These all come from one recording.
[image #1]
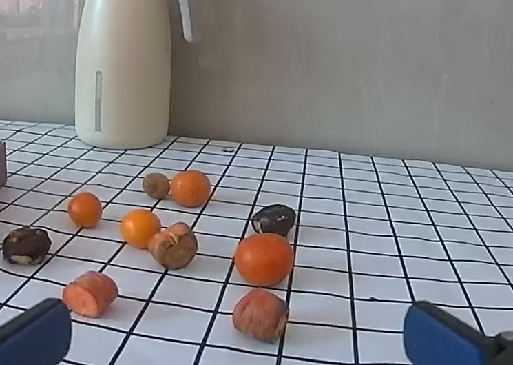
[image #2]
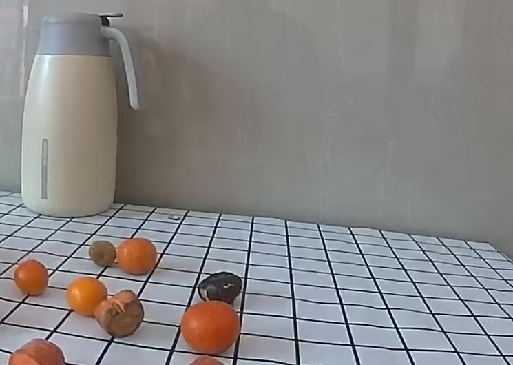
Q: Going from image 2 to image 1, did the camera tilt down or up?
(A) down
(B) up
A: (A) down
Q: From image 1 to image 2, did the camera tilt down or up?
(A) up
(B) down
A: (A) up
